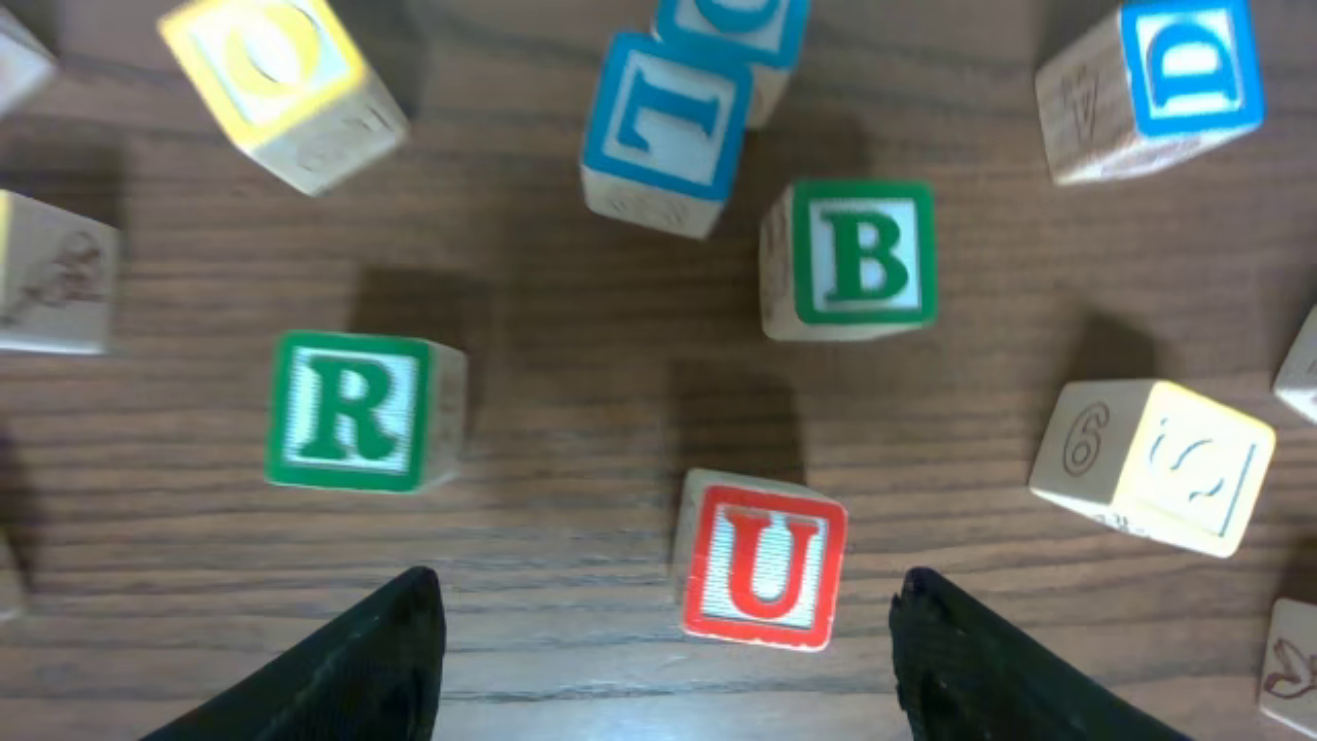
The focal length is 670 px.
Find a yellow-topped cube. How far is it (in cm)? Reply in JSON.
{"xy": [295, 93], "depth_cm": 12.9}
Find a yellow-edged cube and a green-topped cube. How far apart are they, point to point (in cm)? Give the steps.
Yellow-edged cube: pixel (1155, 460), depth ≈ 13.9 cm
Green-topped cube: pixel (367, 390), depth ≈ 12.8 cm
Offset in the image plane ≈ 16.0 cm
Depth offset = 13.9 − 12.8 = 1.1 cm
Distance = √(offset in the image plane² + depth offset²) = √(16.0² + 1.1²) = 16.0 cm
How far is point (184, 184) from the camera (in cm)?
15.6
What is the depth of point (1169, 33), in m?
0.143
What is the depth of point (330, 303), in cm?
15.7
